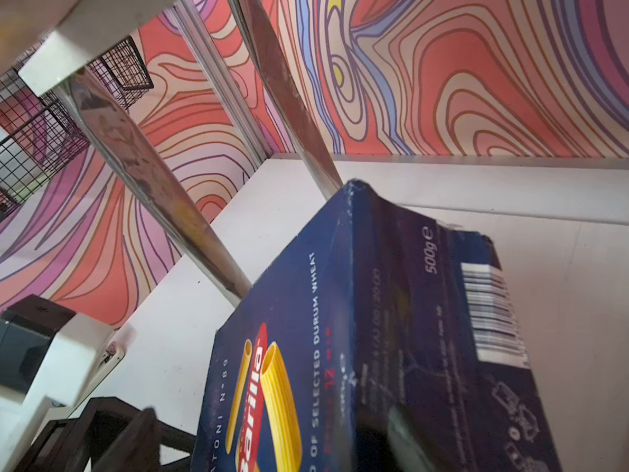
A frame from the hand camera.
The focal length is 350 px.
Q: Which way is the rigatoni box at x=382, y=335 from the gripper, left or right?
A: right
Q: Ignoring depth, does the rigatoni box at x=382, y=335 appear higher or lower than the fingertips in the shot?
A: higher
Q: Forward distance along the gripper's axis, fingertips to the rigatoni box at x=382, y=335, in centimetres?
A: 1.1
